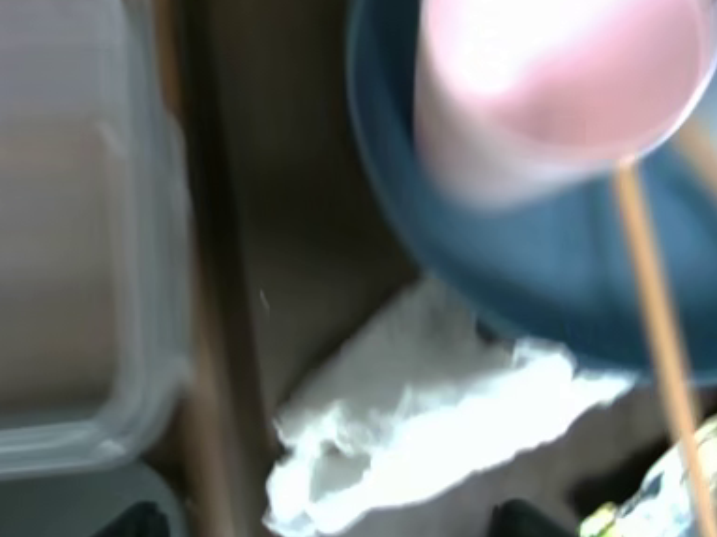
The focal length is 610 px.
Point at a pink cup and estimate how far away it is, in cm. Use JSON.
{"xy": [568, 62], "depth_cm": 16.6}
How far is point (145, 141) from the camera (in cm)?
23.4
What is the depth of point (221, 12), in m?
0.243
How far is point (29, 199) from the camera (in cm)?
23.6
